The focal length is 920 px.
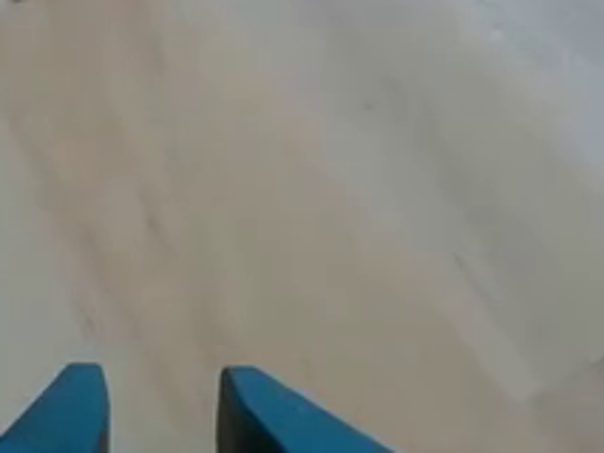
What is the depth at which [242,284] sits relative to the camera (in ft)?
0.524

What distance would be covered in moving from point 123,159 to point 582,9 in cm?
9.0

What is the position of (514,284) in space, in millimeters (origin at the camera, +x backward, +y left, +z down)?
(-160, -33, 10)

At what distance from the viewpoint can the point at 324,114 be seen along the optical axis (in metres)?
0.177

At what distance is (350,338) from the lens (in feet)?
0.509

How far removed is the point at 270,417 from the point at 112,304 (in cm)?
7.3

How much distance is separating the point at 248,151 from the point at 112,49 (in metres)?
0.038

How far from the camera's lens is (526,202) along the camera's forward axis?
168mm

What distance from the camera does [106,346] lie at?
15.4 cm

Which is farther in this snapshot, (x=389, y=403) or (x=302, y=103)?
(x=302, y=103)

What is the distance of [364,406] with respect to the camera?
150mm

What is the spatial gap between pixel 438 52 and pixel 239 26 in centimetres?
3.8

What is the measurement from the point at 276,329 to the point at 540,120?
61 mm

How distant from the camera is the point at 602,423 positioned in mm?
149

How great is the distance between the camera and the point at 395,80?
181mm

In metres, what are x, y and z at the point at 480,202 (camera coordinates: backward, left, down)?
(-0.168, -0.029, -0.004)

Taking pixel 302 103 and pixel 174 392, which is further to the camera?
pixel 302 103

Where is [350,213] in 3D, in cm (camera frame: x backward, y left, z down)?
(-16.7, -0.7, -0.2)

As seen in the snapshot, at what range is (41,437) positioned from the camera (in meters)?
0.081
